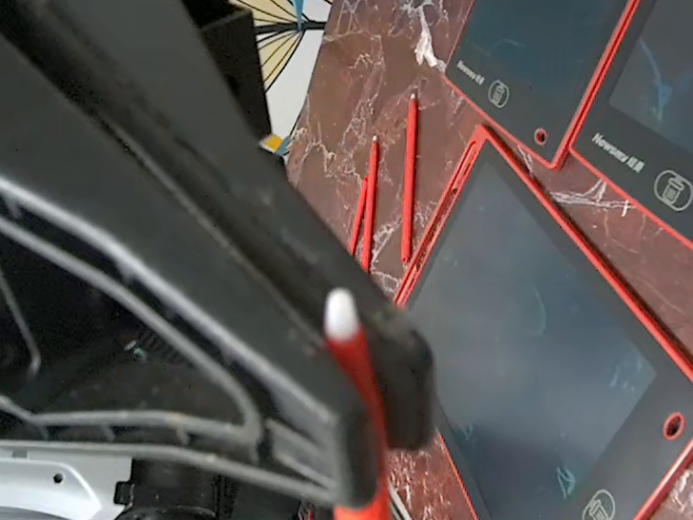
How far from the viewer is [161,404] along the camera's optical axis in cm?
9.6

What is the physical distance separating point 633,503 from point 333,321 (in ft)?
0.838

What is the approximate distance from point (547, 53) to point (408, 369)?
0.342 metres

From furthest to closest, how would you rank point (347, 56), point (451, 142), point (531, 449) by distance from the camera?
point (347, 56) → point (451, 142) → point (531, 449)

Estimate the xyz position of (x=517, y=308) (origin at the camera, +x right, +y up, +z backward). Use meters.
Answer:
(0.091, -0.023, -0.369)

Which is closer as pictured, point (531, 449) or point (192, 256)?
point (192, 256)

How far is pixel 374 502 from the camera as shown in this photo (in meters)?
0.077

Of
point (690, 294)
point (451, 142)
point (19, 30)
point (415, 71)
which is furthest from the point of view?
point (415, 71)

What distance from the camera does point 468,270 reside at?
16.29 inches

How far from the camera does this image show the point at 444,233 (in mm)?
444

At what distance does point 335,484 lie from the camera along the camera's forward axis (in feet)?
0.249

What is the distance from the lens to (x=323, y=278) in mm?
77

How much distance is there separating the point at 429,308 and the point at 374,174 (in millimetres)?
142

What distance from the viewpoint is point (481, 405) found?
1.262ft

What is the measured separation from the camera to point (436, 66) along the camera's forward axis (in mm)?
494

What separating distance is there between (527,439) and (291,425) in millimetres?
293

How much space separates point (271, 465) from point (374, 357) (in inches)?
0.84

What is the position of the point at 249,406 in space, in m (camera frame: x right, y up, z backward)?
(-0.010, -0.015, -0.079)

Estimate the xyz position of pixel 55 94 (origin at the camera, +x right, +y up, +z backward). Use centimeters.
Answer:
(-3.4, 1.9, -8.7)

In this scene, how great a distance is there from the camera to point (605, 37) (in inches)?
13.38

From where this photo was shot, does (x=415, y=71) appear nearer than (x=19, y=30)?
No

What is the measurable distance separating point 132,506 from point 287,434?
0.418 meters
